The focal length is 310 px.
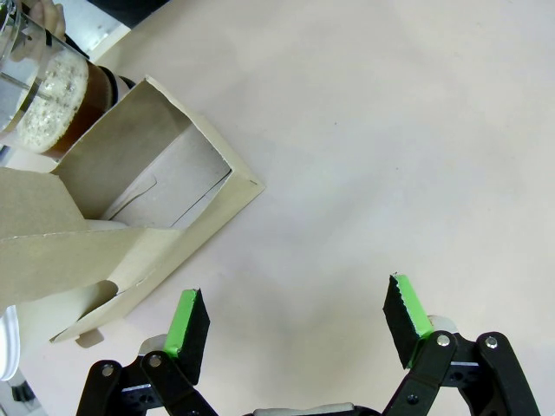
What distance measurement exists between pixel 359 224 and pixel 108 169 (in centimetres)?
19.7

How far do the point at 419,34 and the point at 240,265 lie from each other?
0.259m

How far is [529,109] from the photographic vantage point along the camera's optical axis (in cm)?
21.6

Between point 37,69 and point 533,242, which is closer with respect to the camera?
point 37,69

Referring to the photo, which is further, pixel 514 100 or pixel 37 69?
pixel 514 100

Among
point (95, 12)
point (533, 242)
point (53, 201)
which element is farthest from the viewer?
point (95, 12)

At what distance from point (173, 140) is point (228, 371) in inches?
7.96

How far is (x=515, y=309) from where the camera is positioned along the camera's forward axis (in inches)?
8.20

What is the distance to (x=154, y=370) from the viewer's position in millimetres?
83

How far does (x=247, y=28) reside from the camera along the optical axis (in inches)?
10.13

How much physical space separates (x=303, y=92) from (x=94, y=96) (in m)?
0.166

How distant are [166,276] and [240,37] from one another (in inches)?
8.70

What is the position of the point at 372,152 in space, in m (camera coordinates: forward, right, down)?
(0.235, 0.074, -0.046)

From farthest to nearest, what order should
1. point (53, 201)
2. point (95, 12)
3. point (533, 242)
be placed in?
1. point (95, 12)
2. point (533, 242)
3. point (53, 201)

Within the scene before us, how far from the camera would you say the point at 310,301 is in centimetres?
23.4

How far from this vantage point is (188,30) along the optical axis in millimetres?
266

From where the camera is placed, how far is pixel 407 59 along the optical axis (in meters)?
0.235

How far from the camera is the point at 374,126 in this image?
0.775 feet

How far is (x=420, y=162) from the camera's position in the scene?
229 millimetres

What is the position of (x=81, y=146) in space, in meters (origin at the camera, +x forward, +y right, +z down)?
(0.174, -0.127, -0.043)

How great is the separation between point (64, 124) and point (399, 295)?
0.226m

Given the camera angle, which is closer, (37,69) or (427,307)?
(37,69)

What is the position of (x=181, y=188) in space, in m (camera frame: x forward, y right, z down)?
(0.254, -0.080, -0.020)
